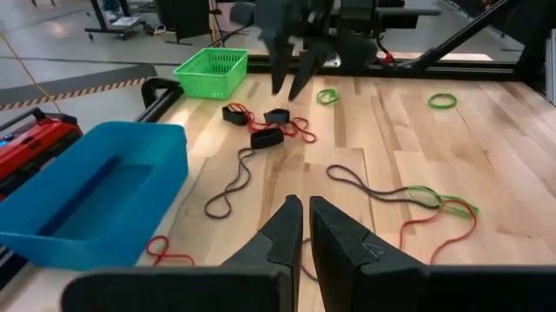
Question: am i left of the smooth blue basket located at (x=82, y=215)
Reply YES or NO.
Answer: NO.

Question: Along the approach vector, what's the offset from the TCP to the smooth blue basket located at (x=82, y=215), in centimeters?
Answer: 19.2 cm or so.

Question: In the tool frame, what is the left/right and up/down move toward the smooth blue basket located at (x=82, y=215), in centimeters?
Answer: It's 24.7 cm to the left and 12.2 cm down in the gripper's frame.

